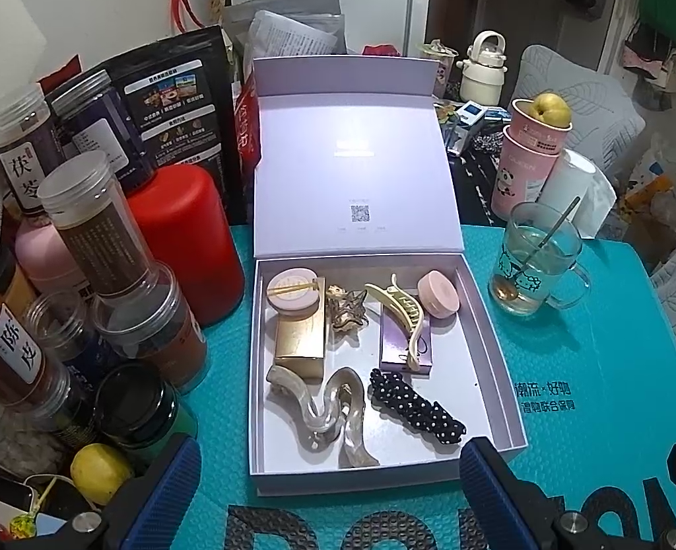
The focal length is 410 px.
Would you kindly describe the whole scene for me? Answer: A pale box holding hair accessories, small round pink items and little cartons sits on a teal table covering. Jars and a red container are crowded on the left, while a clear mug and pink cups stand on the right. The background is cluttered with bags, a cream bottle and other household items.
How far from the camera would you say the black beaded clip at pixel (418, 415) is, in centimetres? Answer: 33.2
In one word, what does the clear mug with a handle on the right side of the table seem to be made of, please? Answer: Glass
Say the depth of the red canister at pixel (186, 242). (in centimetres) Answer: 34.1
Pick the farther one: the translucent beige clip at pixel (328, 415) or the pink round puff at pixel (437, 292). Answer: pink round puff
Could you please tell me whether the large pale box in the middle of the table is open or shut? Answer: The large pale box is open, with its lid raised at the back.
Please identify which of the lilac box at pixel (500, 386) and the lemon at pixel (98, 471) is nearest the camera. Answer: lemon
